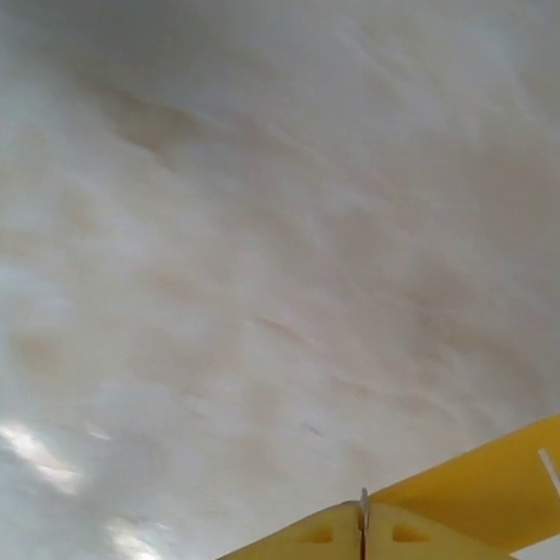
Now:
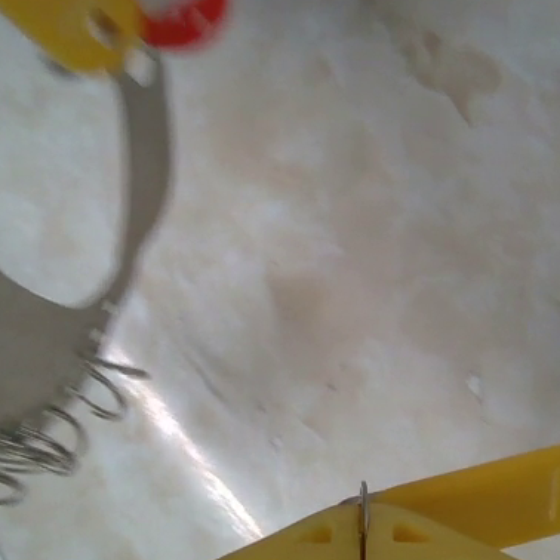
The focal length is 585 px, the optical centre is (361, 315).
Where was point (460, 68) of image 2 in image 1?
[159, 124]
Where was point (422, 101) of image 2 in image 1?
[130, 157]
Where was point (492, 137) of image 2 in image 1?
[192, 180]
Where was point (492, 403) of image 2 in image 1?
[214, 419]
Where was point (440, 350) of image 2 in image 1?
[165, 378]
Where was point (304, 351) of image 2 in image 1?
[44, 400]
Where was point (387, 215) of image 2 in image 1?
[107, 264]
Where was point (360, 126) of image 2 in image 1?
[77, 187]
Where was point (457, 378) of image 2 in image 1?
[181, 401]
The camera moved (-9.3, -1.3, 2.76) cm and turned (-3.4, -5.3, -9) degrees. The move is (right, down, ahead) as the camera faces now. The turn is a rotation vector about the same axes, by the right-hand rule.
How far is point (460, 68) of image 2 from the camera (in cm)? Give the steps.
Same point in image 1: (159, 124)
Lens distortion: small
With the camera's turn undone = (159, 124) rotated by (3.4, 5.3, 9) degrees = (248, 65)
Shift in x = 248 - 460 = -212 px
Pixels from centre = 248 - 361 = -113 px
Depth = (focal length × move right - pixels from centre × move ahead) / shift = (585 × (-9.3) - (-113) × 2.76) / (-212) = (-5440.5 - (-311.88)) / (-212) = -5128.62 / (-212) = 24.2 cm
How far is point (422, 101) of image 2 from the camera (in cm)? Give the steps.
Same point in image 1: (130, 157)
Lens distortion: small
With the camera's turn undone = (130, 157) rotated by (3.4, 5.3, 9) degrees = (216, 95)
Shift in x = 216 - 422 = -206 px
Pixels from centre = 216 - 361 = -145 px
Depth = (focal length × move right - pixels from centre × move ahead) / shift = (585 × (-9.3) - (-145) × 2.76) / (-206) = (-5440.5 - (-400.2)) / (-206) = -5040.3 / (-206) = 24.5 cm
